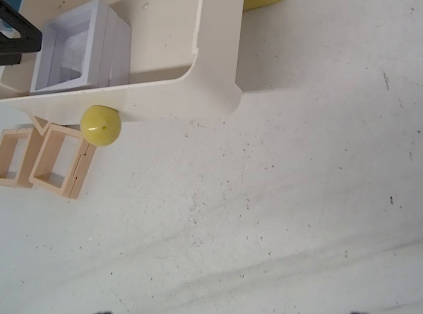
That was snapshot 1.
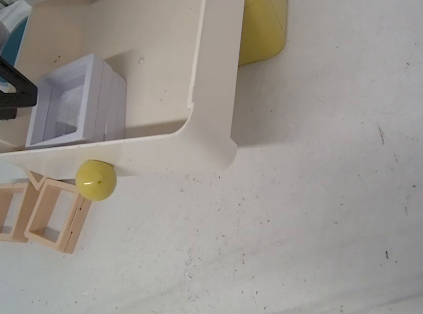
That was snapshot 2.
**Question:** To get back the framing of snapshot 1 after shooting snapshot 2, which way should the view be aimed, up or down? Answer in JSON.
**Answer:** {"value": "down"}

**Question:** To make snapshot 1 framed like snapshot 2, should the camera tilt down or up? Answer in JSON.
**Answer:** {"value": "up"}

